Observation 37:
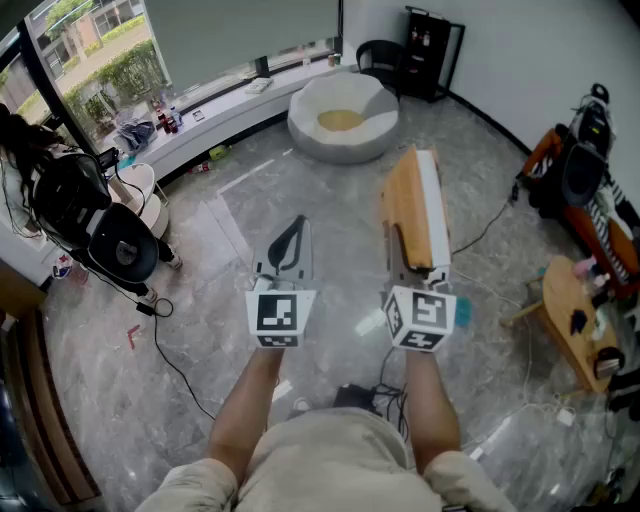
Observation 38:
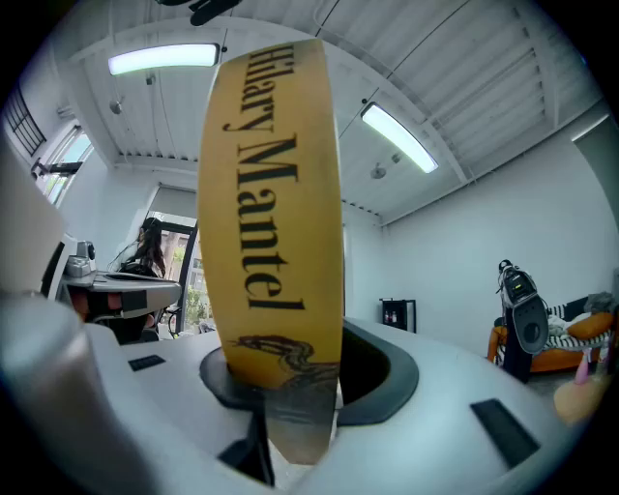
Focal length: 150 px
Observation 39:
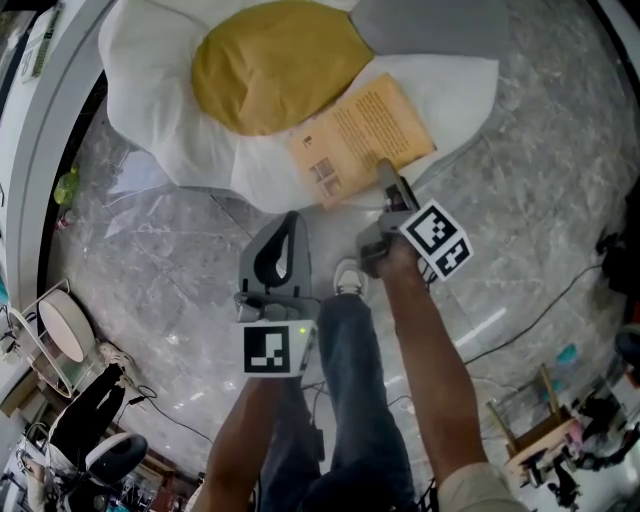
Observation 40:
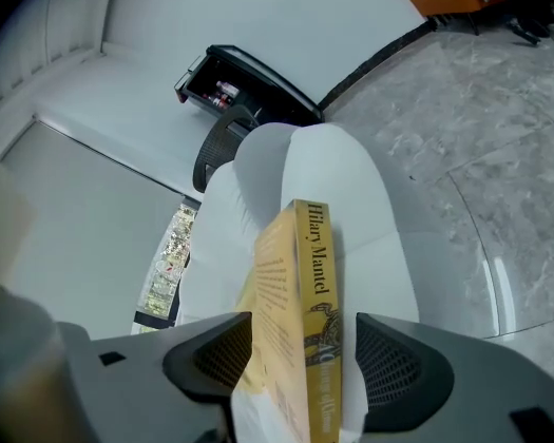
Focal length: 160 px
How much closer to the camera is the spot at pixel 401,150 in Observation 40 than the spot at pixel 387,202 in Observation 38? 2.28 m.
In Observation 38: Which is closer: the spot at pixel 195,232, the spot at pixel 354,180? The spot at pixel 195,232.
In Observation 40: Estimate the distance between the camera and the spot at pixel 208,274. 0.61 m.
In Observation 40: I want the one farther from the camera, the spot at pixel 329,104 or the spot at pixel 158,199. The spot at pixel 329,104.
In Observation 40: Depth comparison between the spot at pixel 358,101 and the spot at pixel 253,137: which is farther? The spot at pixel 358,101.
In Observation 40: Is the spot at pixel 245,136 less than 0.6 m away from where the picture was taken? No.
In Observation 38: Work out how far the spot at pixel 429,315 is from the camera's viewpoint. 1.98 m.
